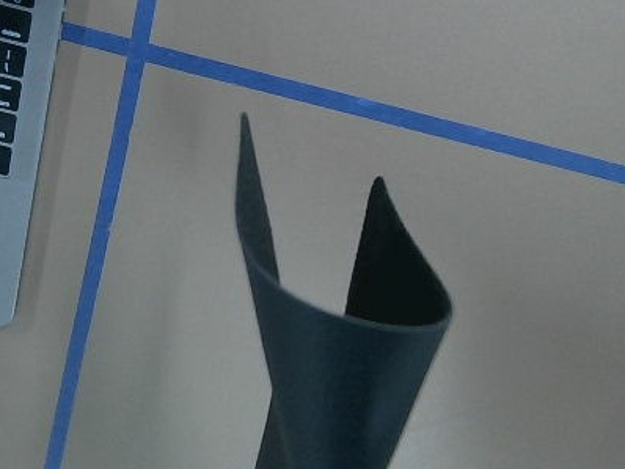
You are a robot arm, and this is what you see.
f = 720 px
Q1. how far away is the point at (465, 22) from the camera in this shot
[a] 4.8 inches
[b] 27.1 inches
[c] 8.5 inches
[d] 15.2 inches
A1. d

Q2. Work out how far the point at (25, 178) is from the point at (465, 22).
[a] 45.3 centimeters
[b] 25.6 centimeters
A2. b

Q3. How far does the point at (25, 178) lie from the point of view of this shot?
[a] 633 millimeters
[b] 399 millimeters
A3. b

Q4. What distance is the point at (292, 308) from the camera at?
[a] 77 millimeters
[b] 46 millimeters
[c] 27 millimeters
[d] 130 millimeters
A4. d

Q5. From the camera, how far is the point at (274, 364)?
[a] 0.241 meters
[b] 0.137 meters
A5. b

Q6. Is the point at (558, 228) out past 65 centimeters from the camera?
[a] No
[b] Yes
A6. a

